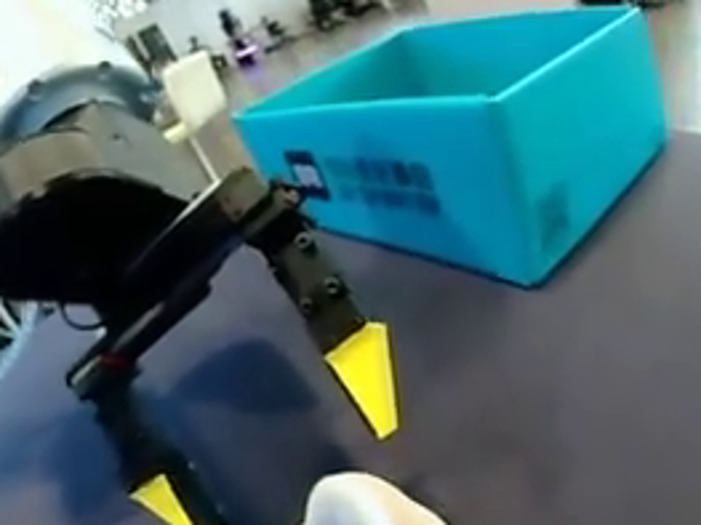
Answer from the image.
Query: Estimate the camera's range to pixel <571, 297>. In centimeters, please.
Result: 38.2cm
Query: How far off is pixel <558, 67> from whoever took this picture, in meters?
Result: 0.379m
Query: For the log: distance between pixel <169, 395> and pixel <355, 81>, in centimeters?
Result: 47.3cm
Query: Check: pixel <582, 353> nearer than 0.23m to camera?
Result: No
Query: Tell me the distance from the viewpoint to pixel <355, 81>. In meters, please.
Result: 0.715m
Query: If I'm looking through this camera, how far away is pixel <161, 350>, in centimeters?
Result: 51.7cm
